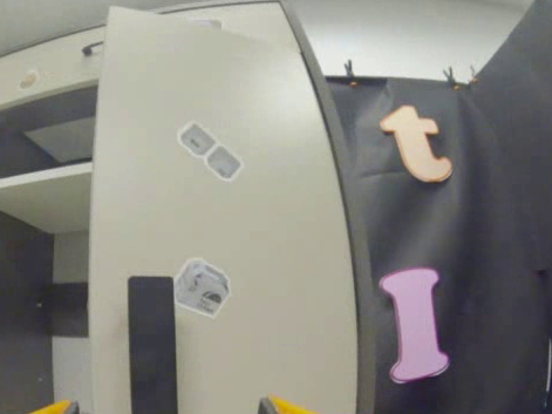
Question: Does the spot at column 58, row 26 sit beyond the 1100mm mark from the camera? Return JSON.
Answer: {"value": true}

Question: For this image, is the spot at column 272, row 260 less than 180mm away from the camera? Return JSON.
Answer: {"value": false}

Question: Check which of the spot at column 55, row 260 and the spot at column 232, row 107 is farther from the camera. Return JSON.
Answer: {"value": "spot at column 55, row 260"}

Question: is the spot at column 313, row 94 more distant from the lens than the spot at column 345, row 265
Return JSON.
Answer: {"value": true}

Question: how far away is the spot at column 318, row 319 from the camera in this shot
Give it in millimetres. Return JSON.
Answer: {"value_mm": 343}

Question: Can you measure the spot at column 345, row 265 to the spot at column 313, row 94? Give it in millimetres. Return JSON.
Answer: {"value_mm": 234}

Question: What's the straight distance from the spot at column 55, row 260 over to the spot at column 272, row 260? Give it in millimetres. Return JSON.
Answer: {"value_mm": 506}

